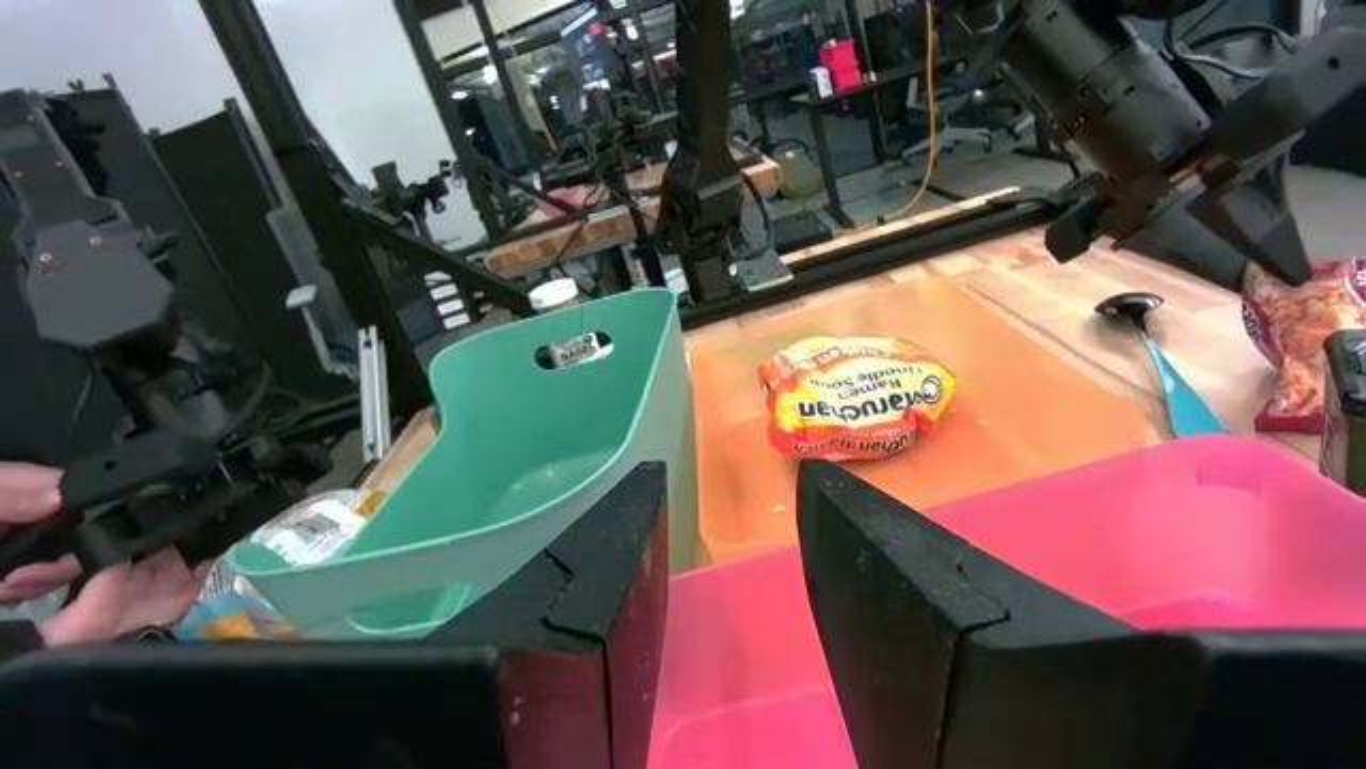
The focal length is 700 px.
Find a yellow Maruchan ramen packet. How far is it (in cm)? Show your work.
Position in the image: (861, 391)
Opposite edges: (767, 398), (950, 398)
Apparent size = 950 − 767 = 183 px
True size ≈ 11.1 cm
Distance from the camera = focal length × true size ÷ apparent size = 700 × 11.1 ÷ 183 = 42.5 cm
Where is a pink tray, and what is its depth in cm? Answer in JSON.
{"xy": [1198, 535], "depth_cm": 26.4}
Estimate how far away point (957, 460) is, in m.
0.41
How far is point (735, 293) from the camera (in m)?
0.76
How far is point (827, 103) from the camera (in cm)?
379.7
